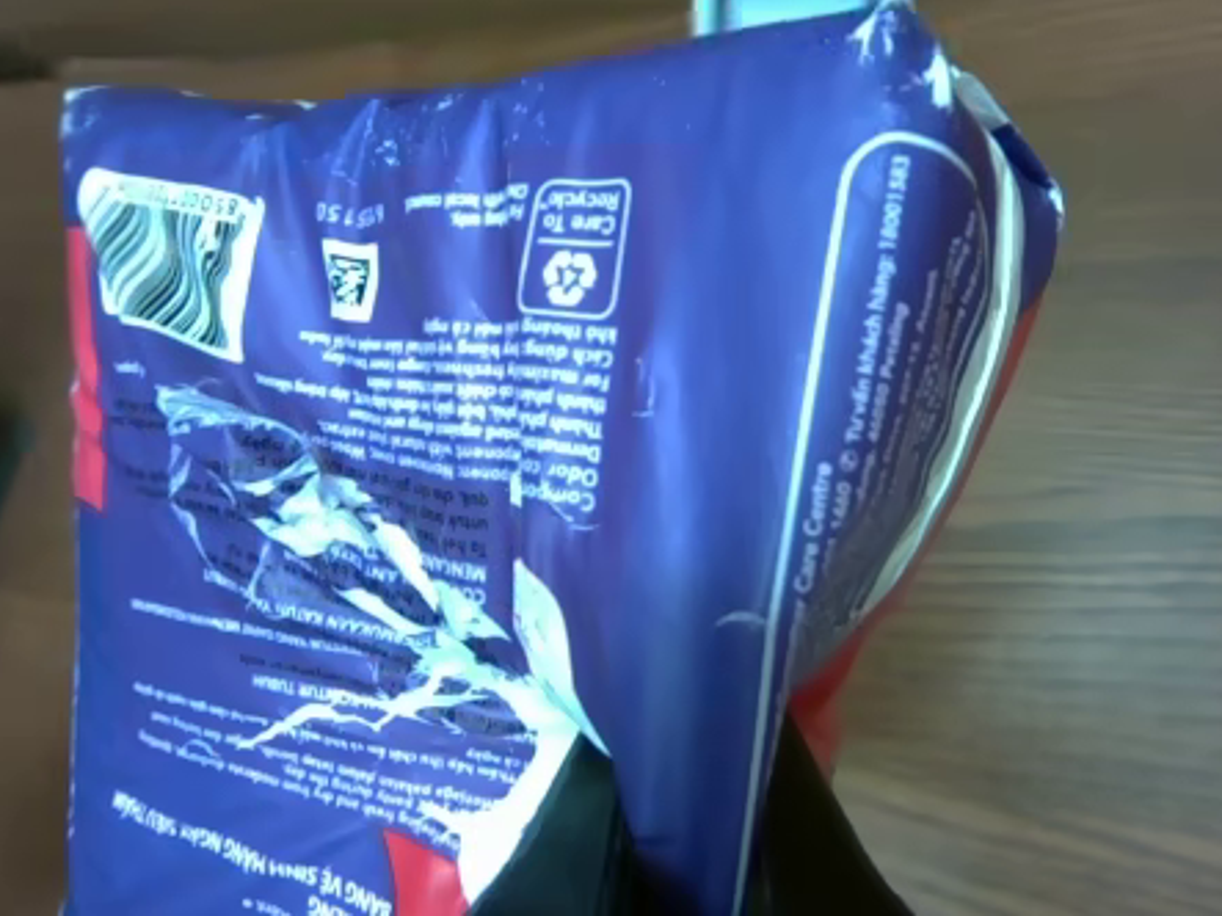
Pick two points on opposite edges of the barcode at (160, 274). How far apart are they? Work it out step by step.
Physical size ≈ 1.8 cm
Endpoints: (151, 333), (176, 183)
Size in the image = √((176 - 151)² + (333 - 183)²) = 152 px
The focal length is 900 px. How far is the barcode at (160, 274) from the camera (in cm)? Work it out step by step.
Depth = focal length × physical size / size in the image = 900 × 1.8 / 152 = 10.7 cm
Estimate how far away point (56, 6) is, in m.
0.640
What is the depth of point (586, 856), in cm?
6.2
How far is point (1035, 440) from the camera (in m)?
0.357
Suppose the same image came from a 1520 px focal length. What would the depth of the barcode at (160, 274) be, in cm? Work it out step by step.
Depth = focal length × physical size / size in the image = 1520 × 1.8 / 152 = 18.0 cm
